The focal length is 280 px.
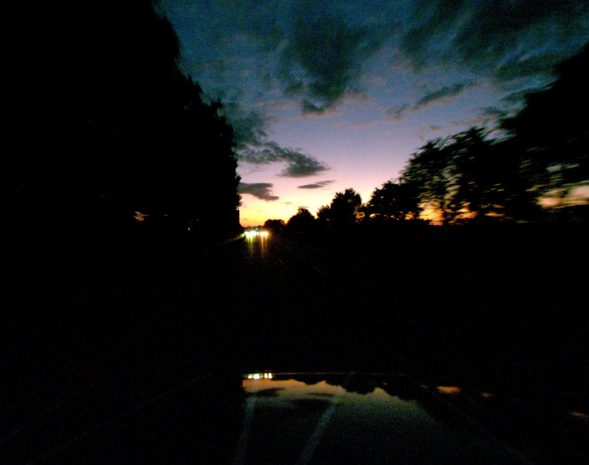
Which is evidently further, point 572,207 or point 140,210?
point 572,207

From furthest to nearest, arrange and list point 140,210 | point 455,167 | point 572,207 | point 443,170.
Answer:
point 443,170, point 455,167, point 572,207, point 140,210

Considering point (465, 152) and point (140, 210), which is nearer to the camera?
point (140, 210)

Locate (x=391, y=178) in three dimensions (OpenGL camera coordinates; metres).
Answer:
(12.73, 7.28, -39.06)

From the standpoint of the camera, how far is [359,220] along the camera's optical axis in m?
68.6

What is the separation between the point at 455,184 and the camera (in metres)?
29.8

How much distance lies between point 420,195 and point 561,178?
12.8 metres

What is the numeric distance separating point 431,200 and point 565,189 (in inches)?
503

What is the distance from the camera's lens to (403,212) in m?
41.7

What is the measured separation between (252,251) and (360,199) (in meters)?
48.5

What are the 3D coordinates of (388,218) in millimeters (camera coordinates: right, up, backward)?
(16119, 2447, -50930)

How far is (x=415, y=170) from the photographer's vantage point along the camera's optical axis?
32460 millimetres

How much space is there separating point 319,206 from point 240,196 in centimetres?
4867

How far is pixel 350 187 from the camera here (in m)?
66.8

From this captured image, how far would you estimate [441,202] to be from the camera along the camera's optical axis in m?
29.8

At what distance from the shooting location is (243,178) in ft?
125

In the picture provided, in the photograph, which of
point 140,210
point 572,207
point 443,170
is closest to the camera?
point 140,210

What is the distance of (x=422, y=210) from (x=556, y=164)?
66.7 feet

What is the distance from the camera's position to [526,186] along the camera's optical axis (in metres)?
25.2

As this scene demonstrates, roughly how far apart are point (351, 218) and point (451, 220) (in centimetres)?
3099

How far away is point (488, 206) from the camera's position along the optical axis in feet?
105

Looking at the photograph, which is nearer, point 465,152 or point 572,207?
point 572,207

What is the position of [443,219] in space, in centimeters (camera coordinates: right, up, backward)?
(1664, 148, -3377)
